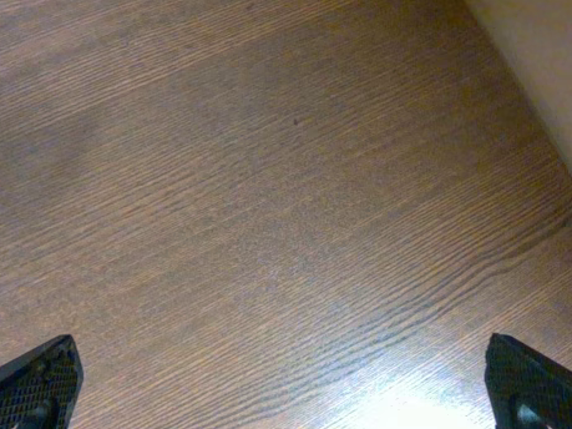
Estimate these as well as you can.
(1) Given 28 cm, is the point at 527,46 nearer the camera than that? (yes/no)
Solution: No.
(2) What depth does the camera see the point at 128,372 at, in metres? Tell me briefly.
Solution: The depth of the point at 128,372 is 0.278 m.
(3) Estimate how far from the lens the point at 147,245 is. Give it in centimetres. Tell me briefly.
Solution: Looking through the camera, the point at 147,245 is about 29.6 cm away.
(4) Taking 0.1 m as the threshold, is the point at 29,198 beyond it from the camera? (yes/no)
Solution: Yes.
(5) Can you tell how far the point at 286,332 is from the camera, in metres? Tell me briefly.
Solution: From the lens, the point at 286,332 is about 0.301 m away.
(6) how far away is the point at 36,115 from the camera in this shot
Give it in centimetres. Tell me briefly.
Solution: In this image, the depth of the point at 36,115 is roughly 29.9 cm.
